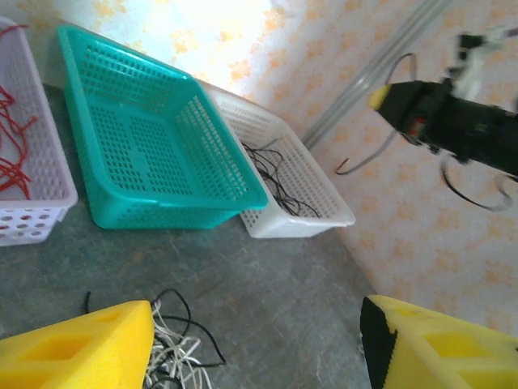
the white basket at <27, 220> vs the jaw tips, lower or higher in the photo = Higher.
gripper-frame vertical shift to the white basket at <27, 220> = Down 8.1 centimeters.
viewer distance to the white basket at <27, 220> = 30.2 centimeters.
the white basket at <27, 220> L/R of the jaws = Left.
